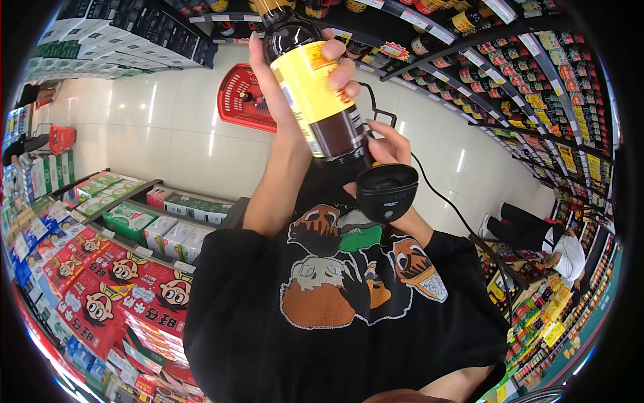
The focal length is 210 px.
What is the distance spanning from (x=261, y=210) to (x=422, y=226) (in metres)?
0.286

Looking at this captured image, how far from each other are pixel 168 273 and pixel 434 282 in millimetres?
783

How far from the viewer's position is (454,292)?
0.707 ft

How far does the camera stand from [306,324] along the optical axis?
0.588 ft

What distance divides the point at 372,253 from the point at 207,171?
1.544 metres

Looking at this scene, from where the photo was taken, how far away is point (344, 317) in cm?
18.7

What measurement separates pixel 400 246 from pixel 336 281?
0.118 metres

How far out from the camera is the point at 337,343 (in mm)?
158

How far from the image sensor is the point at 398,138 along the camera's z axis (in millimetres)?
223

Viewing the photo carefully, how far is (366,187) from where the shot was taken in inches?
8.22

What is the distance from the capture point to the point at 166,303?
45.6 cm

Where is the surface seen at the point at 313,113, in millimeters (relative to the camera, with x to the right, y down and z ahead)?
(-1, -78, 186)

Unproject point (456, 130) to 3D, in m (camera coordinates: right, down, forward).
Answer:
(1.065, -0.488, 1.222)

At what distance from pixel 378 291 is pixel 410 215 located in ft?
0.565

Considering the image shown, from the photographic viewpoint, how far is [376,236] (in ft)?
0.975

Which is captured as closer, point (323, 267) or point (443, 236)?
point (323, 267)

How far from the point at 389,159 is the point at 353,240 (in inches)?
5.56

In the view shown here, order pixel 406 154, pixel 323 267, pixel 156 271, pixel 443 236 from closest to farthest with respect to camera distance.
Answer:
pixel 406 154
pixel 323 267
pixel 443 236
pixel 156 271

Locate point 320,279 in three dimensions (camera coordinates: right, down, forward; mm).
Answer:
(7, 102, 239)

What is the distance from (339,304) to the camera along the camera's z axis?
20.2cm

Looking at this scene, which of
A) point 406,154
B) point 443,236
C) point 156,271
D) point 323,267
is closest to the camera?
point 406,154

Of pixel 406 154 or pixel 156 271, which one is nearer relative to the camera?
pixel 406 154
